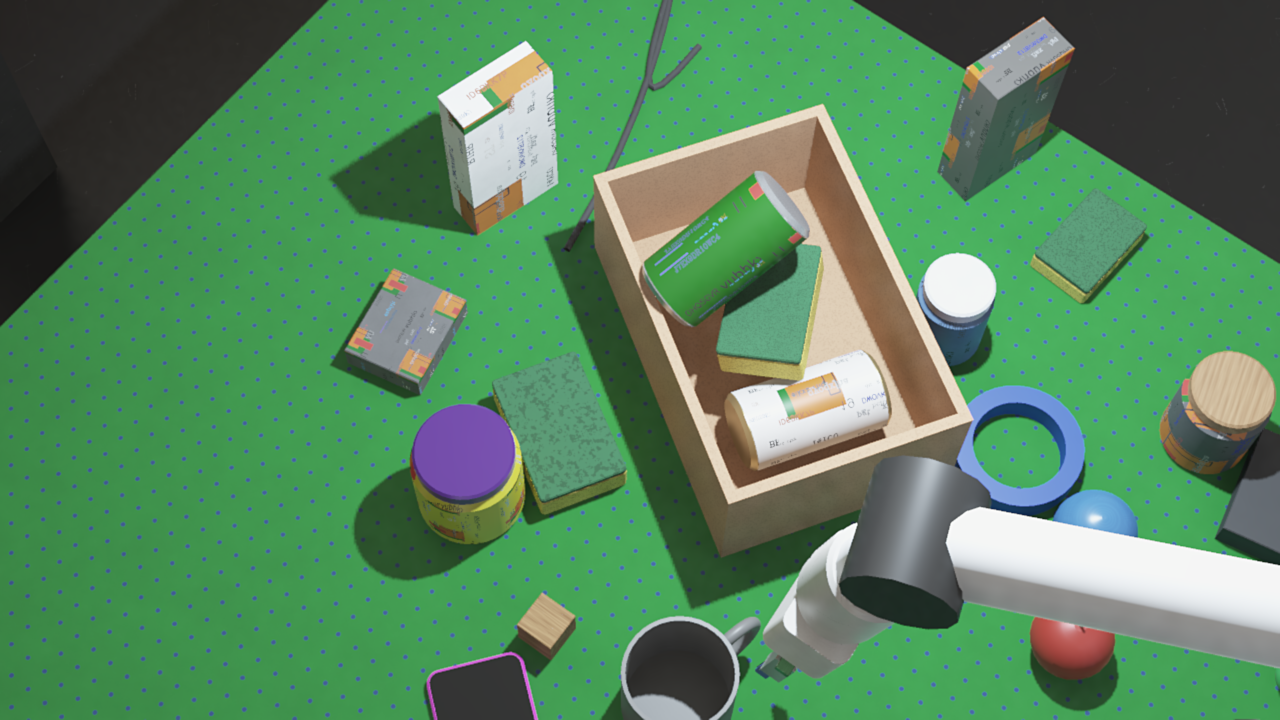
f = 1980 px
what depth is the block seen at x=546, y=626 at Approximately 1.53 m.
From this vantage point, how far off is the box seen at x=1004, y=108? Approximately 1.61 m.
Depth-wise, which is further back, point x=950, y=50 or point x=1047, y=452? Point x=950, y=50.
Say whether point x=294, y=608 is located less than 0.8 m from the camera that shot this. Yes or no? No.
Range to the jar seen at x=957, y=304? Approximately 1.58 m.
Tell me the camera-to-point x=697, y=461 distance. Approximately 1.55 m.
